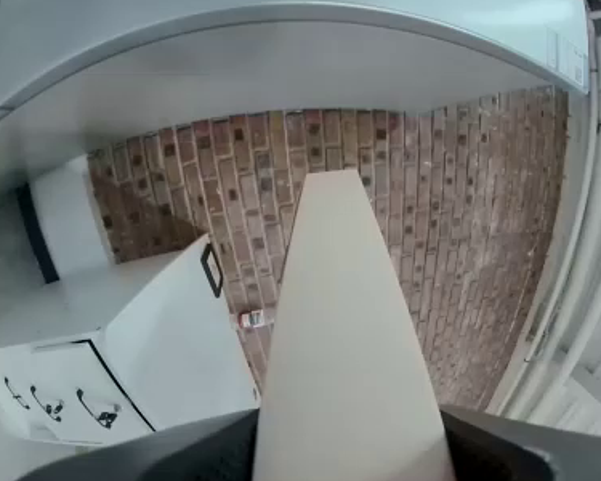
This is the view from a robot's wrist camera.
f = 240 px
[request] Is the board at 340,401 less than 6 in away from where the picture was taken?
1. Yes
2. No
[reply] 1. Yes
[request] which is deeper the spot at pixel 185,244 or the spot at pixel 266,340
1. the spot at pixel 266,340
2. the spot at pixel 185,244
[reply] 1. the spot at pixel 266,340
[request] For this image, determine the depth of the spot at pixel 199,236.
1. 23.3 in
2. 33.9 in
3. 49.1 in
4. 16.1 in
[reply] 2. 33.9 in
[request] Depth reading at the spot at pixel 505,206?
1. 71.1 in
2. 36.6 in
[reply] 2. 36.6 in
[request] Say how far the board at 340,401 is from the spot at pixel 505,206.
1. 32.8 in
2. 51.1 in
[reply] 2. 51.1 in
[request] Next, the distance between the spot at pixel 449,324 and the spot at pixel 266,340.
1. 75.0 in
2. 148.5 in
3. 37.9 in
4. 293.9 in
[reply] 3. 37.9 in
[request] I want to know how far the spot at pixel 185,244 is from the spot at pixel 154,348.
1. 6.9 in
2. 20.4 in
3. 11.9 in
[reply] 2. 20.4 in
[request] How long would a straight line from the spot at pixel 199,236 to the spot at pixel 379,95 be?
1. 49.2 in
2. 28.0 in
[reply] 2. 28.0 in
